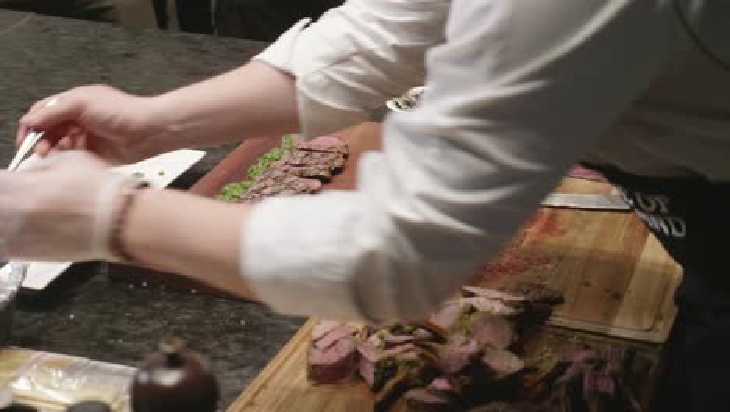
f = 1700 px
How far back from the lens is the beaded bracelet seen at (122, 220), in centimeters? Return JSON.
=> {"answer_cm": 157.7}
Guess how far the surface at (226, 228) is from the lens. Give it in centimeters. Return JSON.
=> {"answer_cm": 156.3}
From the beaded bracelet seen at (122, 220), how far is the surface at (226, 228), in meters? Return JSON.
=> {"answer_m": 0.100}
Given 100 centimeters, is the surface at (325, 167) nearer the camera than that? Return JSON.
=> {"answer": false}
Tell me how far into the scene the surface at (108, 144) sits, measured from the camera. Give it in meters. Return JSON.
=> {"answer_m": 1.974}
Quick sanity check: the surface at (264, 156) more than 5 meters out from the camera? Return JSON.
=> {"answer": false}
